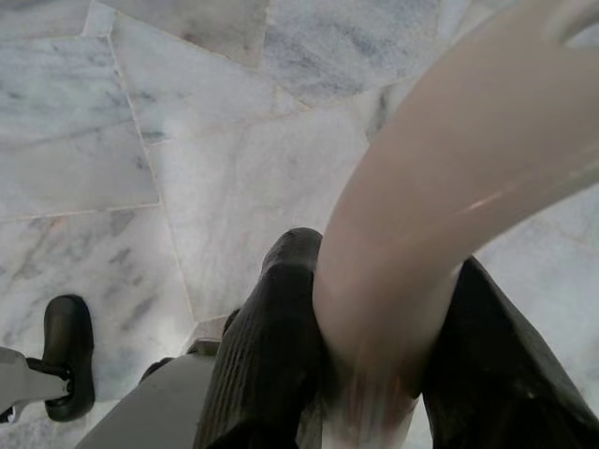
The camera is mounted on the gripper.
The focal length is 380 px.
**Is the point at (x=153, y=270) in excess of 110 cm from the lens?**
No

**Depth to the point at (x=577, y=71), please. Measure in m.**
The depth is 0.061 m.

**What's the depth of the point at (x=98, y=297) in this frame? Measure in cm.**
Its depth is about 63.7 cm.

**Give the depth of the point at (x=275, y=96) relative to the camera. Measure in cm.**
Estimated at 68.2 cm.

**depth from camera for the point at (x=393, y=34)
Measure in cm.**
I'd say 70.8 cm.

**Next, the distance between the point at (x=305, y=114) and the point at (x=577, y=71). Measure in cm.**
I'd say 64.3 cm.

